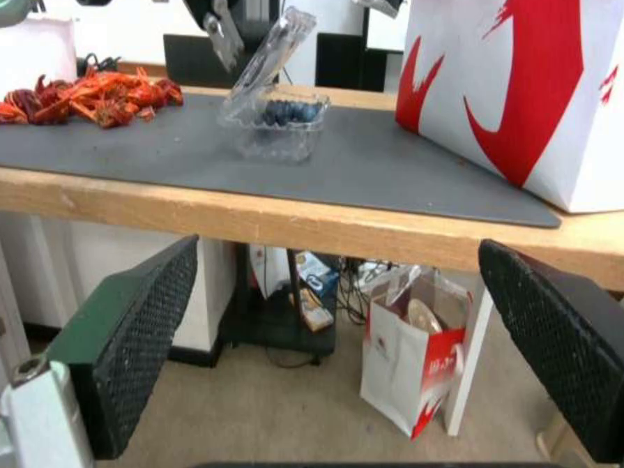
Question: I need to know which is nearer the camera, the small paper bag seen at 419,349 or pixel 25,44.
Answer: That would be pixel 25,44.

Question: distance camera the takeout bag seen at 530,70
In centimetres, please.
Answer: It's roughly 28.6 centimetres from the lens.

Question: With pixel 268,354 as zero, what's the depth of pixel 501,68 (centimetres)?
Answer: Around -94.6 centimetres, I think.

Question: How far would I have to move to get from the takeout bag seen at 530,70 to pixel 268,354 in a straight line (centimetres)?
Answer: I'd say 112.2 centimetres.

